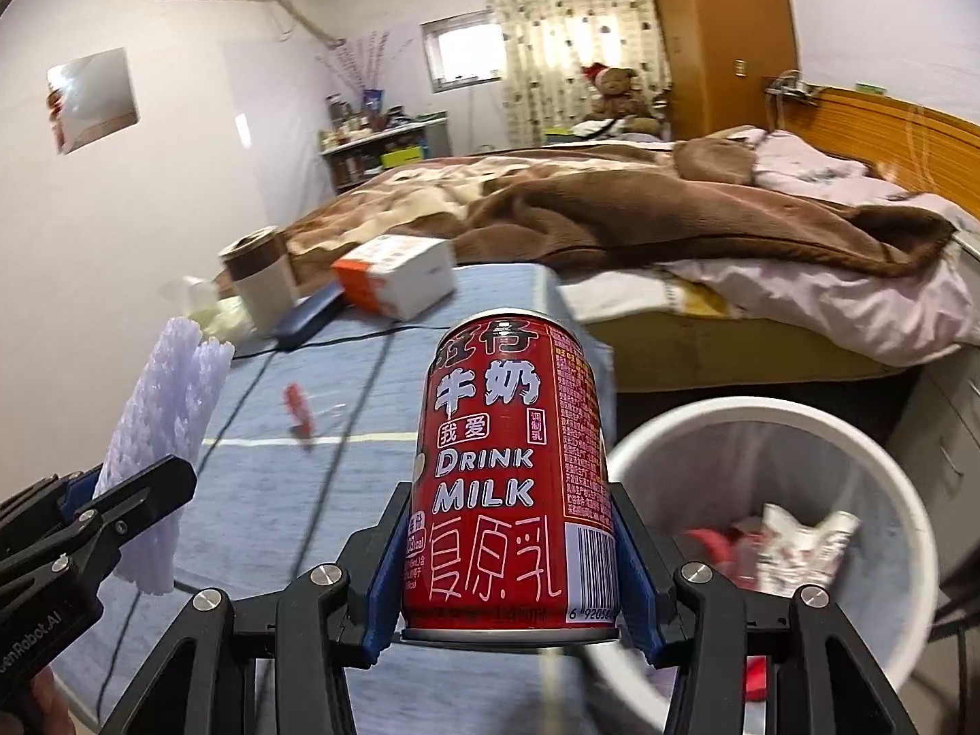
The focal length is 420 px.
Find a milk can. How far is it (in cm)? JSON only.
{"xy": [510, 475], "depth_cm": 8.6}
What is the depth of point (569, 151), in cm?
151.5
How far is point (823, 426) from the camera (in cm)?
23.8
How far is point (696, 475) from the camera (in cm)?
29.3
